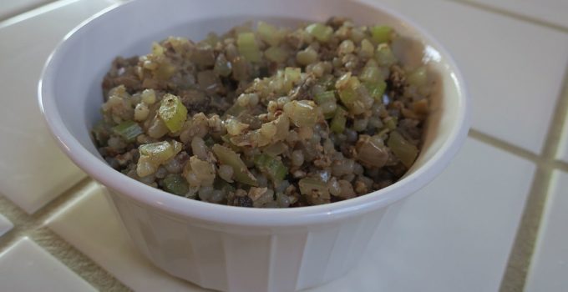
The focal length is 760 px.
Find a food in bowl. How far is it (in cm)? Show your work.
Pixel: (267, 115)
Opposite edges: (92, 130), (428, 108)
Span in the image = sqrt((428 - 92)^2 + (130 - 108)^2) = 337 px
Real span: about 11.4 cm
Depth = focal length * real span / span in the image = 760 * 11.4 / 337 = 25.7 cm
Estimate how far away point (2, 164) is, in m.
0.279
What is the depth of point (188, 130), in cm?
23.9
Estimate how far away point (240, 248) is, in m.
0.223
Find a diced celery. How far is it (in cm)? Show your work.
Pixel: (234, 164)
Opposite edges: (215, 144), (256, 185)
Span in the image = sqrt((256 - 215)^2 + (185 - 144)^2) = 58 px
Real span: about 1.8 cm
Depth = focal length * real span / span in the image = 760 * 1.8 / 58 = 23.6 cm
